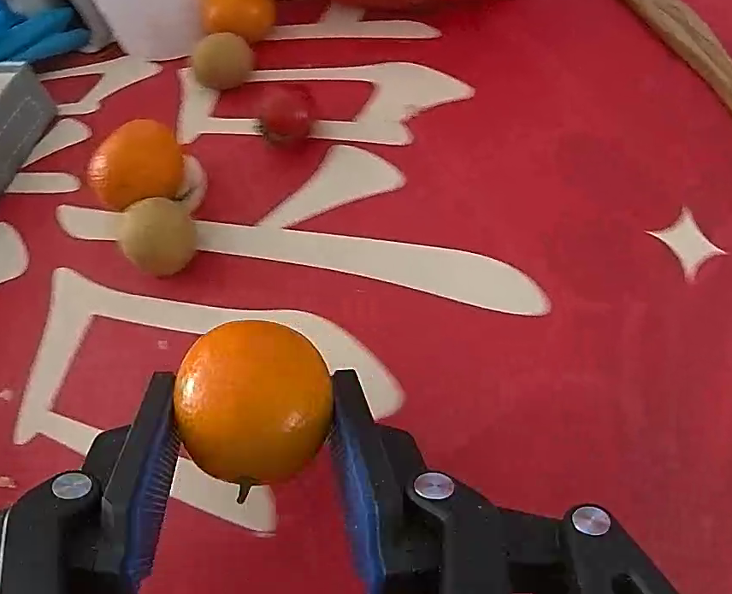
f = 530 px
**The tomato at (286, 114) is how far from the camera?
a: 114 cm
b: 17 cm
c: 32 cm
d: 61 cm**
b

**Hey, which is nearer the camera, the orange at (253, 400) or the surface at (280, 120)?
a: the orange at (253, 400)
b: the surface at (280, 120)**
a

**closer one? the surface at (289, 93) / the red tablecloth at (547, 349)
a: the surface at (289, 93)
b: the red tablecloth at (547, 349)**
b

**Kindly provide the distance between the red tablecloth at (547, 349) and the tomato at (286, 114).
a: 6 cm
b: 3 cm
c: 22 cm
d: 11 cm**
d

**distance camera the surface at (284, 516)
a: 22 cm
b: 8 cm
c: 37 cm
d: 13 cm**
d

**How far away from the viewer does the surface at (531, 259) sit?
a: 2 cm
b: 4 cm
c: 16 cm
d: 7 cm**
c

